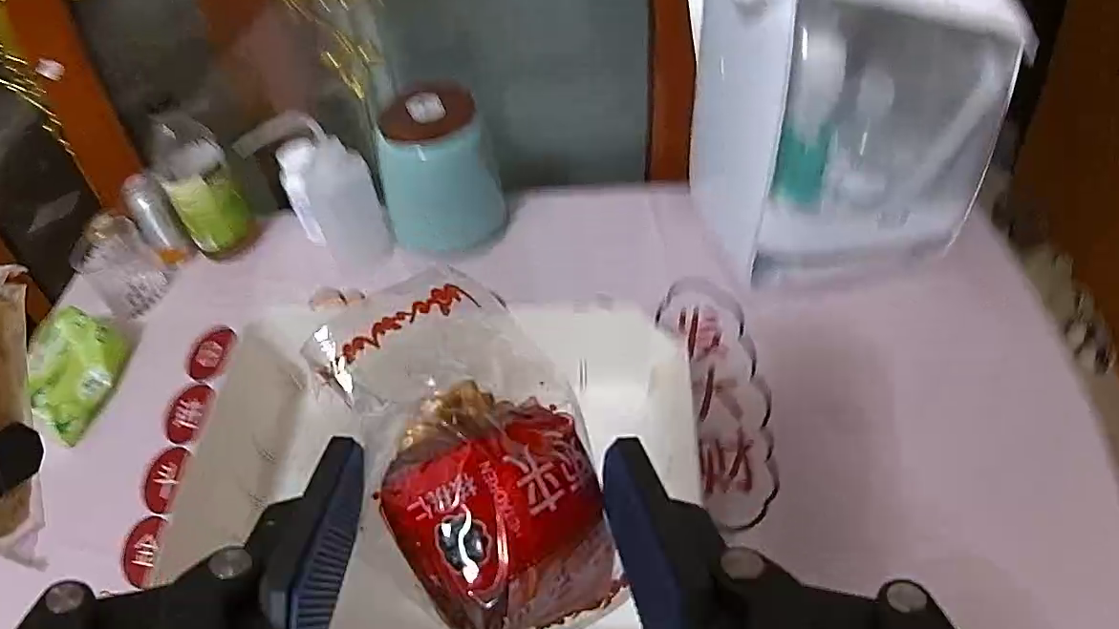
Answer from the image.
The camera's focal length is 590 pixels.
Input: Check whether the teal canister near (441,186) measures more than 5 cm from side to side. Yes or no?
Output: yes
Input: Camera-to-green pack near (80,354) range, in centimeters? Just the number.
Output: 48.7
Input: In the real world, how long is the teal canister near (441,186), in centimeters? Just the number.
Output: 16.0
